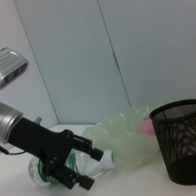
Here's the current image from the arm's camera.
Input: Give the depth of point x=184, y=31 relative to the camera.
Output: 53.9 cm.
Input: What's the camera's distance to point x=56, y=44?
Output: 86.3 cm.
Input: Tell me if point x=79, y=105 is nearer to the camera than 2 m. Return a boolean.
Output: True
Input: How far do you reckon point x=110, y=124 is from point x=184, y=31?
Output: 27.0 cm.
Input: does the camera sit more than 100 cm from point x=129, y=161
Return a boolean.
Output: False
